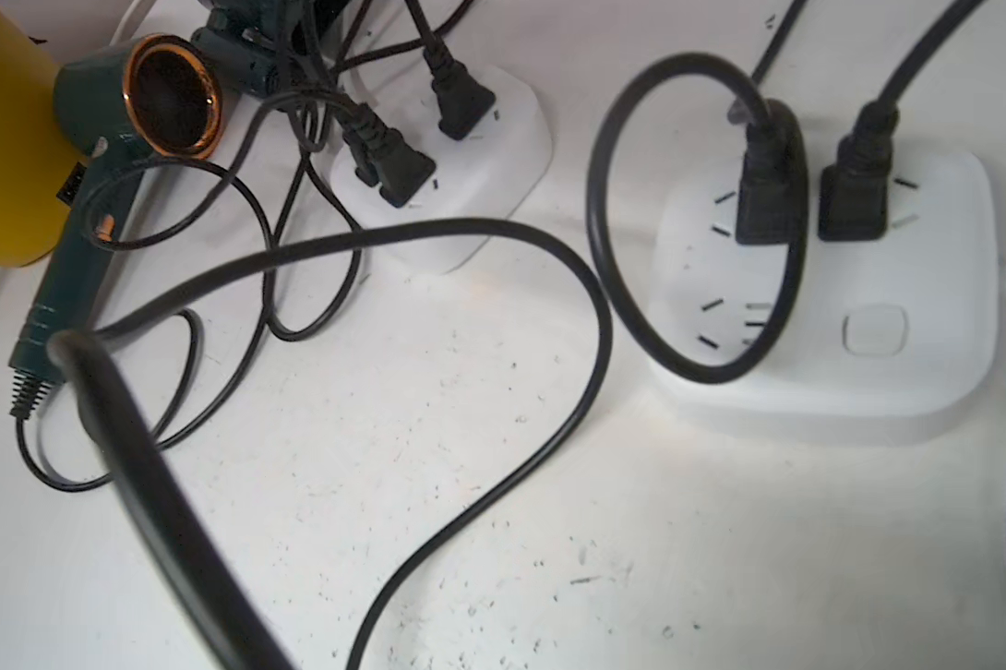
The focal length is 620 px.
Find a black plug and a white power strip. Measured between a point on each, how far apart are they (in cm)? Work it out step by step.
Black plug: pixel (857, 182), depth: about 19.1 cm
White power strip: pixel (869, 374), depth: about 18.4 cm
Offset across the image: about 5.5 cm
Depth offset = 19.1 - 18.4 = 0.7 cm
Total distance = sqrt(offset across the image^2 + depth offset^2) = sqrt(5.5^2 + 0.7^2) = 5.5 cm
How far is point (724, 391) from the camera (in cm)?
20.2
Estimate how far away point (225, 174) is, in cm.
32.0
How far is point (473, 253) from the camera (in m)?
0.307
